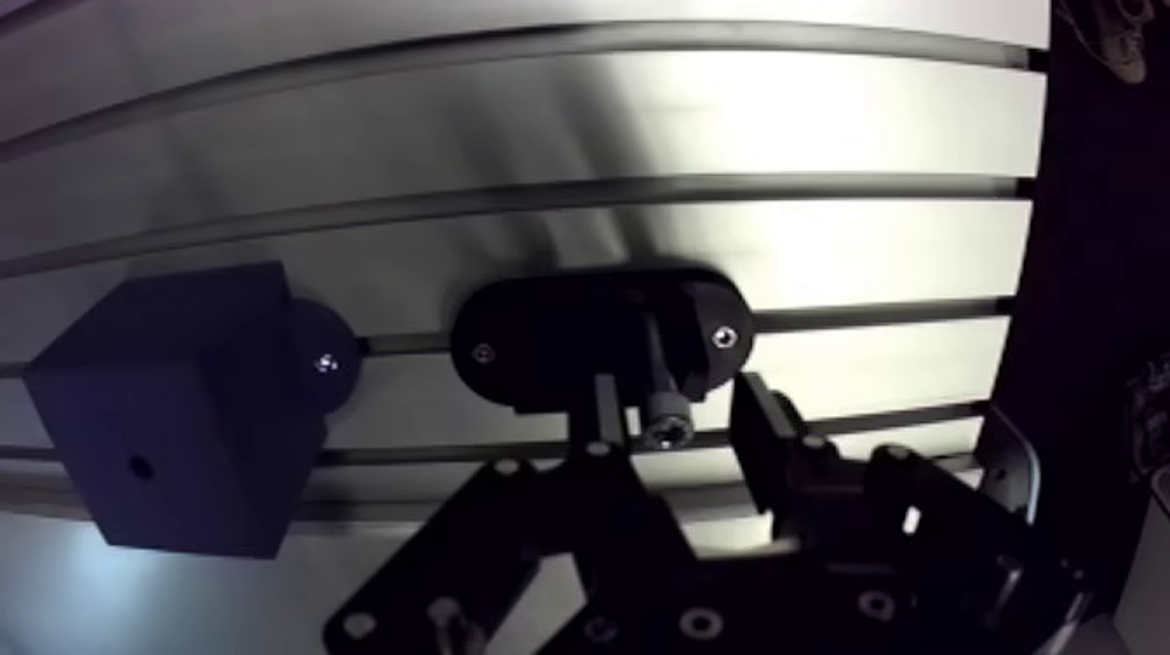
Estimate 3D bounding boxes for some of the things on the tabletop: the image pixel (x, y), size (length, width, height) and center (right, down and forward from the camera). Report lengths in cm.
1. dark blue box: [178, 410], [7.6, 7.5, 6.8], [-13.5, 2.5, 19.9] cm

